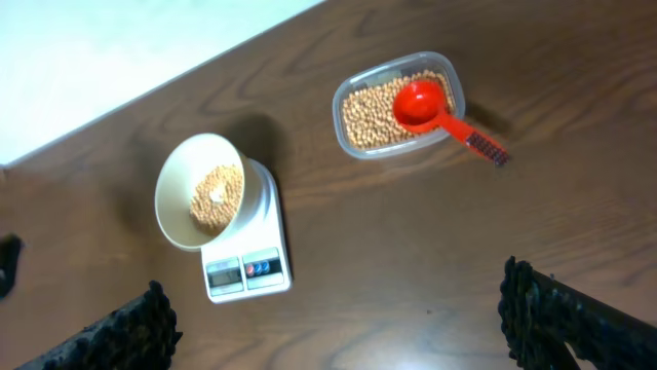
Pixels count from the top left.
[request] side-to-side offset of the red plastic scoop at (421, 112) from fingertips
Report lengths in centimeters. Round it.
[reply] right: 12
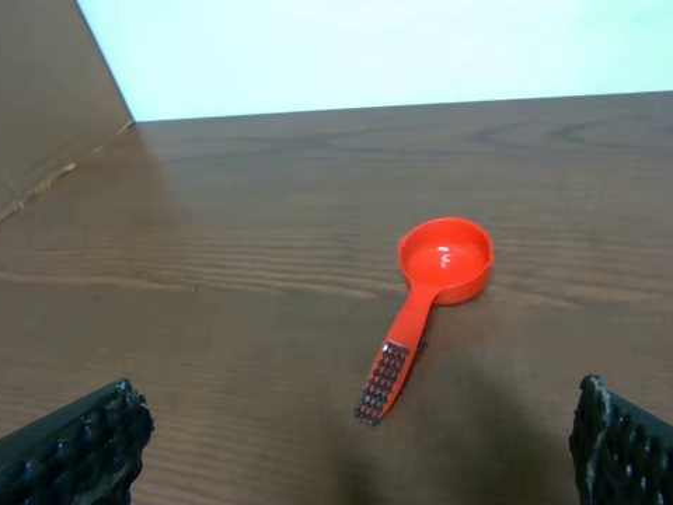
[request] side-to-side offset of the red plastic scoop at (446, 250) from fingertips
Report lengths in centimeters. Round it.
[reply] right: 6
